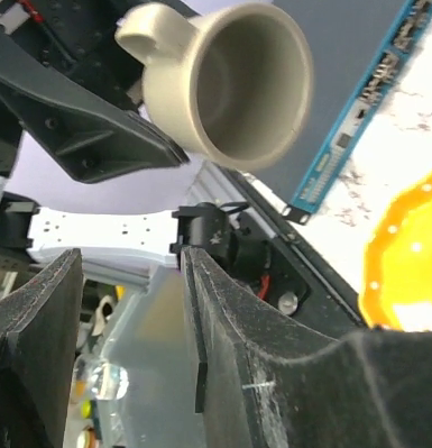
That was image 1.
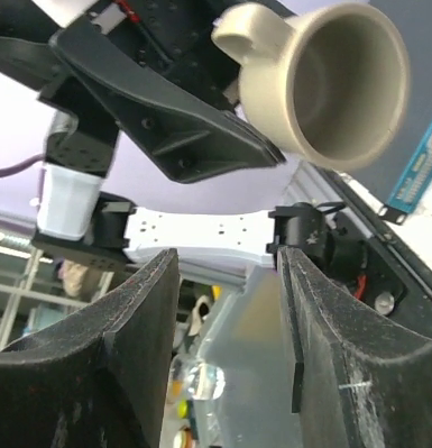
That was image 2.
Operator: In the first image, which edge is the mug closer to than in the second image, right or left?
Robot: left
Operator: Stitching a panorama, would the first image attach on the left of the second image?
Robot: no
